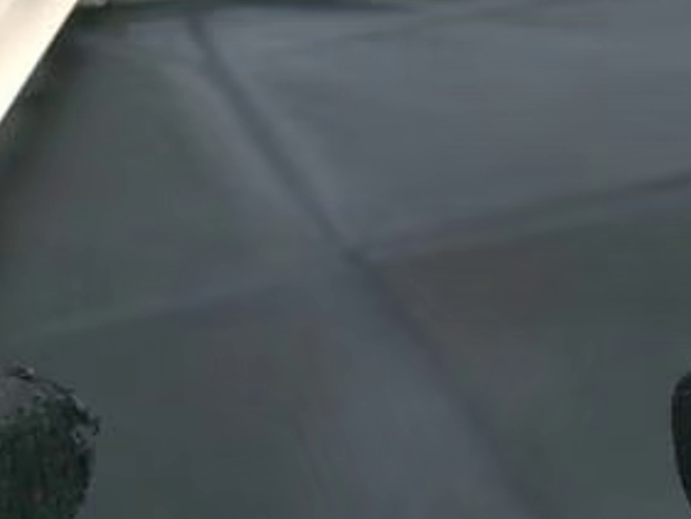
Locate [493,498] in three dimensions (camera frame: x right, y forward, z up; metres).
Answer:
(0.035, 0.239, -0.057)

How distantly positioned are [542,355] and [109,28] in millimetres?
381

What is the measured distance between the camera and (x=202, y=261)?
1.135 ft

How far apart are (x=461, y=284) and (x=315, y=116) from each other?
5.99 inches

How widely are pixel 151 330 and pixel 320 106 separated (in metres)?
0.174

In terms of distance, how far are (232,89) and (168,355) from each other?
207 millimetres

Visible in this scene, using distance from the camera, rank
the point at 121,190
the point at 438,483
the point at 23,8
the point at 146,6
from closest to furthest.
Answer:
the point at 438,483 < the point at 121,190 < the point at 23,8 < the point at 146,6

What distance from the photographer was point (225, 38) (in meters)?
0.543

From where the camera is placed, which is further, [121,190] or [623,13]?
[623,13]

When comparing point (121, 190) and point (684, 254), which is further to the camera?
point (121, 190)

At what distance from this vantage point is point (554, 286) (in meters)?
0.314

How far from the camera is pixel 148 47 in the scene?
1.779 feet

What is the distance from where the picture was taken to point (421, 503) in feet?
0.785

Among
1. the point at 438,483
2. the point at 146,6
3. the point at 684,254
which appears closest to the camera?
the point at 438,483

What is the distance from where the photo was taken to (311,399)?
0.905 ft

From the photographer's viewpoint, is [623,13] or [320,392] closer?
[320,392]

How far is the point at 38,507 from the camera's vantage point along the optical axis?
87 mm

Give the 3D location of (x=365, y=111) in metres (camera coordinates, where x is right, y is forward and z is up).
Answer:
(0.009, 0.446, 0.062)

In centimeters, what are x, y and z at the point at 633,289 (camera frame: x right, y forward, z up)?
(8.7, 31.1, -1.0)

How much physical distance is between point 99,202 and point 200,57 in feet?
0.506

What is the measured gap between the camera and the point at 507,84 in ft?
1.507

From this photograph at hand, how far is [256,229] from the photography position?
0.362m

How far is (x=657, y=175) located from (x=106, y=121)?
237mm
